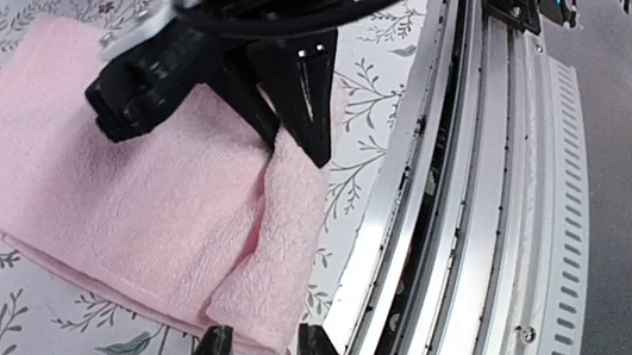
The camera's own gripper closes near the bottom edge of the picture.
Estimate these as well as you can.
**Question:** Find the left/right offset of the pink towel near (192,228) relative to the tips of the gripper. No need to be exact. Reply in plain English.
**Answer:** Looks like 4 cm left.

**Question:** How far in the gripper's pointing direction does the pink towel lie beyond the fingertips? No need to be exact. Reply in plain English.
**Answer:** About 10 cm, forward only.

